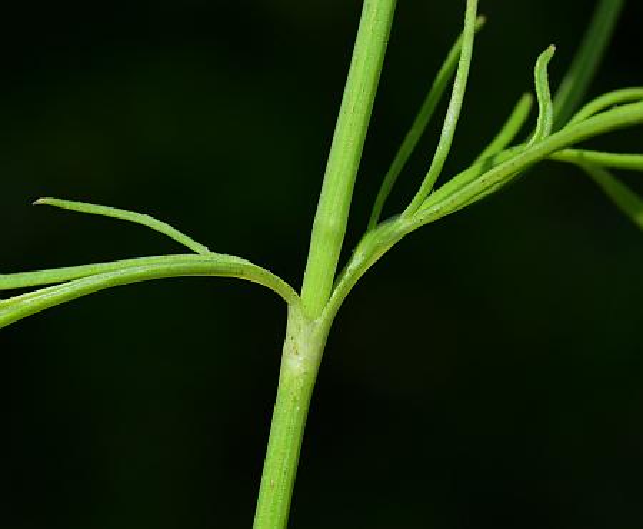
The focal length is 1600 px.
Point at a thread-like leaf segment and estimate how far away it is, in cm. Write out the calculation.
Position in the image: (419, 125)
Endpoints: (369, 228), (479, 16)
Apparent size = √((479 − 369)² + (228 − 16)²) = 239 px
Real size ≈ 1.5 cm
Depth = focal length × real size / apparent size = 1600 × 1.5 / 239 = 10.0 cm
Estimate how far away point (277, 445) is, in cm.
9.2
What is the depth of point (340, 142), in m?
0.092
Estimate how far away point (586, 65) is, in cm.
10.9
